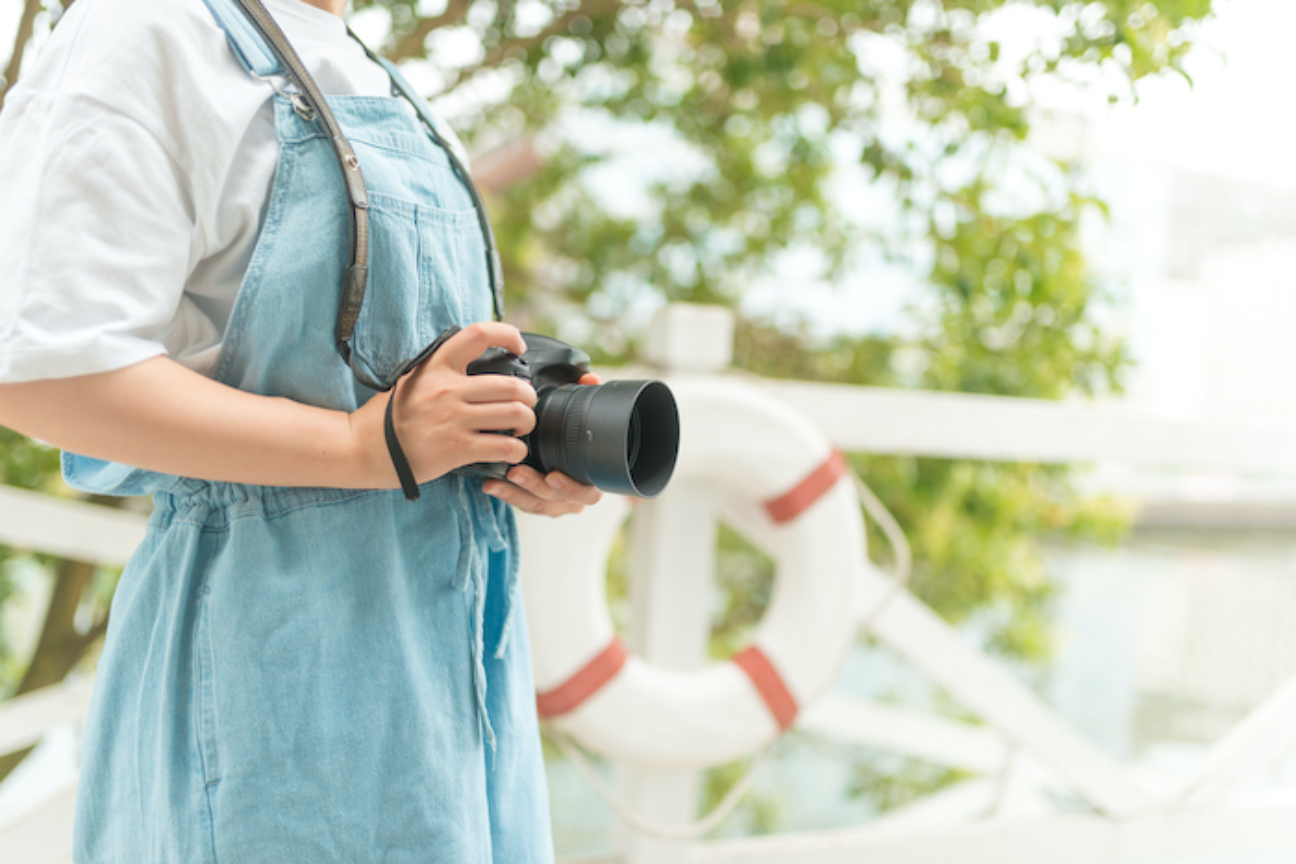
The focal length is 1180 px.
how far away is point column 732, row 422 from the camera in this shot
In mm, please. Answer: 1838 mm.
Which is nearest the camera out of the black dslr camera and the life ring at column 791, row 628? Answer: The black dslr camera.
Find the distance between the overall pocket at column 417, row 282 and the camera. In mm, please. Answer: 994 mm.
